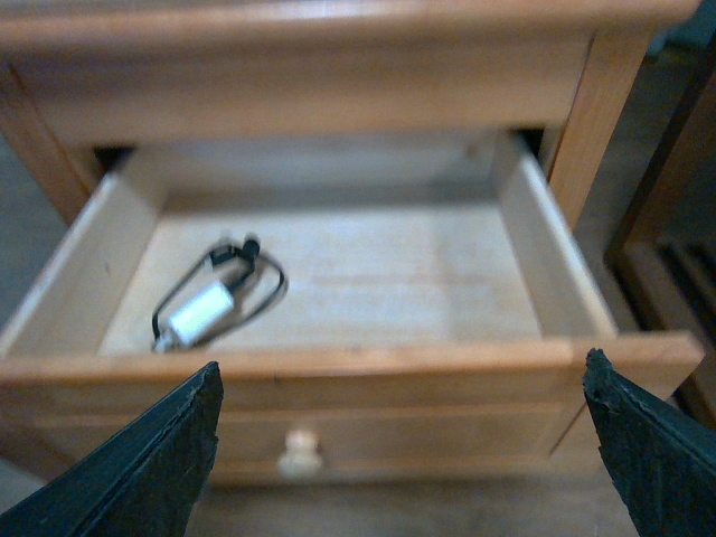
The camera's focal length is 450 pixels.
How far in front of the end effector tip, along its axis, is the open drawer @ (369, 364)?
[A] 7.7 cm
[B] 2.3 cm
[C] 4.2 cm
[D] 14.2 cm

[A]

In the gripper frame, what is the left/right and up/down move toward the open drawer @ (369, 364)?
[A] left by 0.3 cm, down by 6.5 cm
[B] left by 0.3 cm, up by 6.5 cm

[A]

